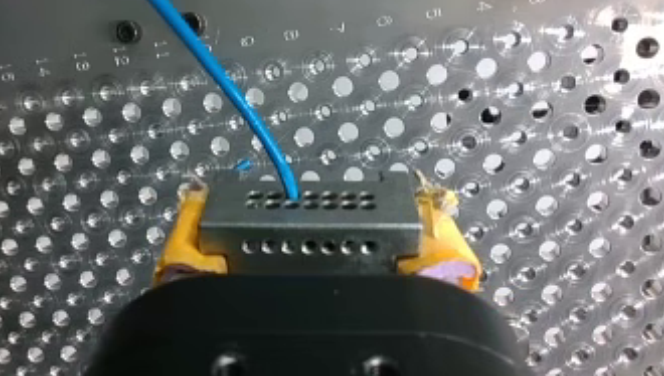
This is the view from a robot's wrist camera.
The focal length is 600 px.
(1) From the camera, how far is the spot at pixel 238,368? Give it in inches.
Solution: 3.0 inches
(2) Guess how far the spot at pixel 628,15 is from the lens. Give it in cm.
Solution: 24.1 centimeters
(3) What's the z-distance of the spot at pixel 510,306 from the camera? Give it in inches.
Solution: 11.0 inches
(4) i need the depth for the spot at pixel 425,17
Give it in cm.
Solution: 25.2 centimeters
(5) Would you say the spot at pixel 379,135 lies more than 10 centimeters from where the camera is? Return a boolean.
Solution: true
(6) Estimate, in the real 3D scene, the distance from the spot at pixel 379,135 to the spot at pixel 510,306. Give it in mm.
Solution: 98 millimeters
